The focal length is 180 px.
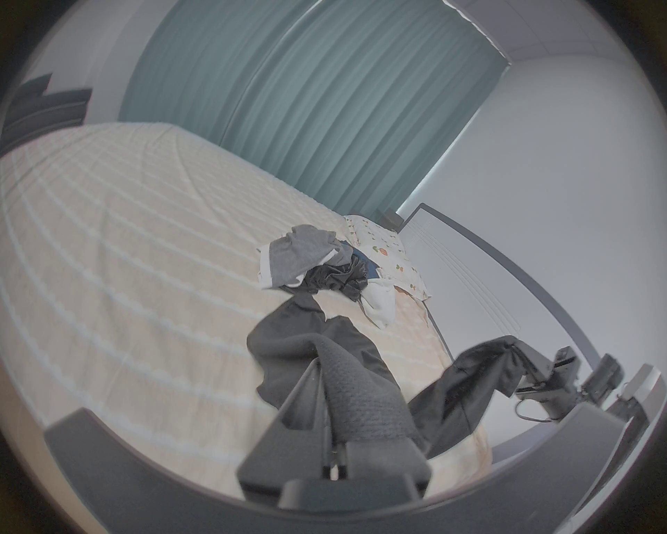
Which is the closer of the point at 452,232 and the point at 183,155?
the point at 183,155

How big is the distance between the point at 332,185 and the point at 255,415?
161.8 centimetres

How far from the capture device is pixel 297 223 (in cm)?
73.7

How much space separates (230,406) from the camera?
0.180 meters

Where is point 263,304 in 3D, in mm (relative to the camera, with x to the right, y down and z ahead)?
(-141, 75, 347)

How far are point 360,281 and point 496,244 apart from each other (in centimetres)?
68.9

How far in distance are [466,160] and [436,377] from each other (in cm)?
142.6

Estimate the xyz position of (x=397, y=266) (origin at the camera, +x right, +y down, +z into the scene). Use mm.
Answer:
(311, -1, 837)

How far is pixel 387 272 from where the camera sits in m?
0.808

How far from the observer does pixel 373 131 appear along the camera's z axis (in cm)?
125.9

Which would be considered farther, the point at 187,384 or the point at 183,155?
the point at 183,155

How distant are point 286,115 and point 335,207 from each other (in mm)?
910

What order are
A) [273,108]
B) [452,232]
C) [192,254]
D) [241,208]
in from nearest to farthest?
[192,254] < [241,208] < [452,232] < [273,108]

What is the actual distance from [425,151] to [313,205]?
1.169m

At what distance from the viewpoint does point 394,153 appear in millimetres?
1368

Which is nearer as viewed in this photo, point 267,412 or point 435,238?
point 267,412

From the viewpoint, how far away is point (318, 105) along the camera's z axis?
1135 mm

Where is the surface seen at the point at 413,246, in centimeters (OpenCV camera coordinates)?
(54.0, -13.9, 114.6)

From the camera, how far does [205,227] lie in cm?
39.4

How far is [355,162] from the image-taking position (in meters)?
1.405

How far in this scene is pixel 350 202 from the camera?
1.630 meters

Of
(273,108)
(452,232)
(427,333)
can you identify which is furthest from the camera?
(273,108)

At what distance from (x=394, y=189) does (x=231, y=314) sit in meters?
1.686
